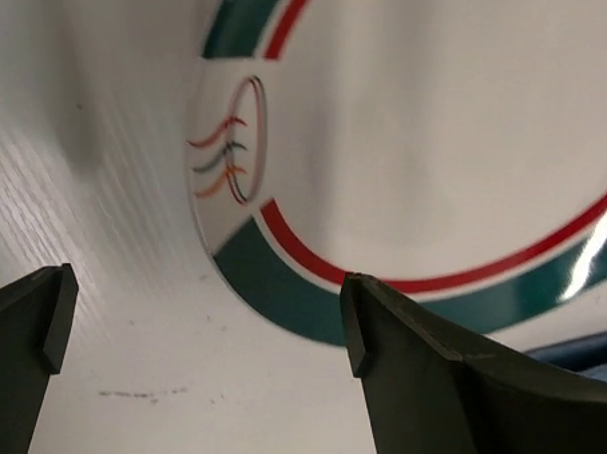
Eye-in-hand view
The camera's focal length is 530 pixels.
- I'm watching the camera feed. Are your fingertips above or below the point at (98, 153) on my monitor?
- The fingertips appear below the point at (98, 153) in the picture.
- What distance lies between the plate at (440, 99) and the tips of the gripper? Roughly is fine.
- My estimate: 95 mm.
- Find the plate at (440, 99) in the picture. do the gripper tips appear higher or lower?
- In the picture, the gripper tips appear lower than the plate at (440, 99).
